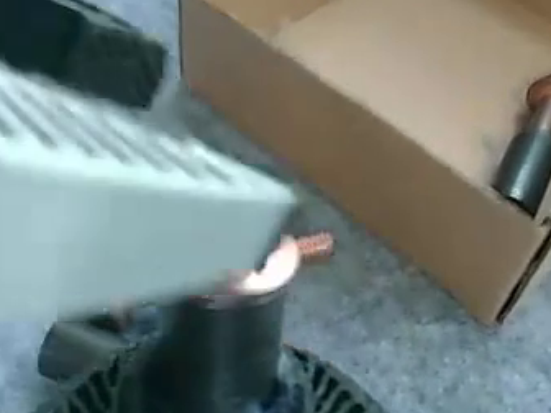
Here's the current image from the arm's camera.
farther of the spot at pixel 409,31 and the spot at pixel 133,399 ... The spot at pixel 409,31.
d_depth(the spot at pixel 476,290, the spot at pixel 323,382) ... 11.2 cm.
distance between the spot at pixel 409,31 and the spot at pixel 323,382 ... 23.0 cm.
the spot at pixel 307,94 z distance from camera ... 23.2 cm.
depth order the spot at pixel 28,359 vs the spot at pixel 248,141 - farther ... The spot at pixel 248,141.
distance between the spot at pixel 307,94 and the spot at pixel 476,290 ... 7.9 cm.
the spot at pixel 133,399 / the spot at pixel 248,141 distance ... 17.1 cm.
